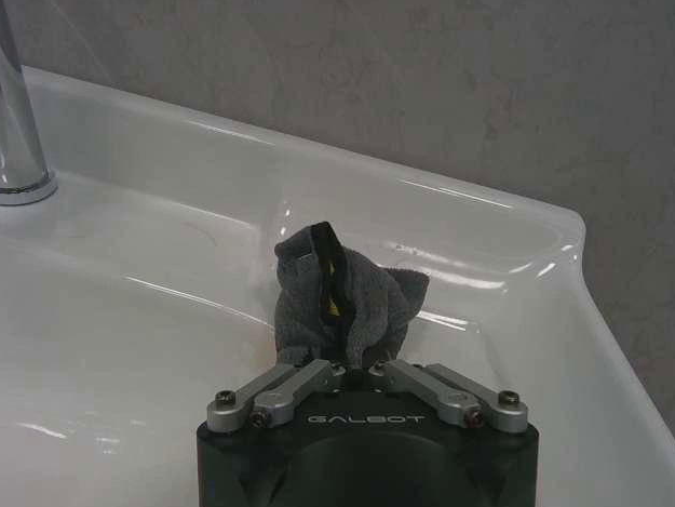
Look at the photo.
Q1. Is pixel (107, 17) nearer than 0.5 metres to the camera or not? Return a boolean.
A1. true

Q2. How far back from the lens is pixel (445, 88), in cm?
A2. Looks like 29 centimetres.

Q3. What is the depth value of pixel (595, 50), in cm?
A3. I'd estimate 27 centimetres.

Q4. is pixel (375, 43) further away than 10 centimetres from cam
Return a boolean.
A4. true

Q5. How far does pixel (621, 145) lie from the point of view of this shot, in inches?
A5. 12 inches.

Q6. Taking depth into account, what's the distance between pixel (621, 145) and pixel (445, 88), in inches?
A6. About 5 inches.

